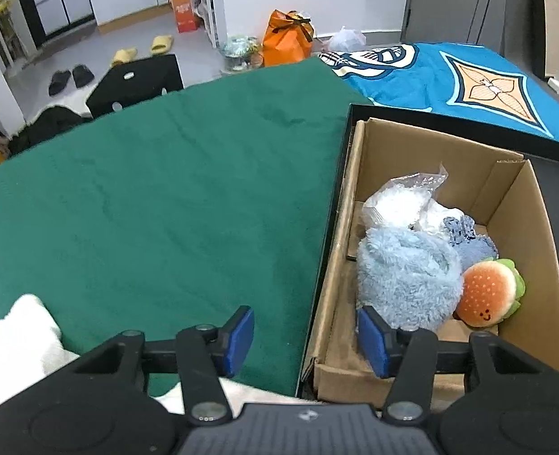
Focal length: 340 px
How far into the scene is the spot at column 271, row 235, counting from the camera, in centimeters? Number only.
32.0
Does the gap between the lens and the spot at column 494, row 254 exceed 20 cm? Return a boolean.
True
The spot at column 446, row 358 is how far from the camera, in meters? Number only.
0.083
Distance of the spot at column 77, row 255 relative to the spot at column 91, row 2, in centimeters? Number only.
243.8
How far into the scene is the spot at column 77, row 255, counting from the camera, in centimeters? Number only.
32.3
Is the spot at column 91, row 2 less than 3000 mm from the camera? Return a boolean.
True
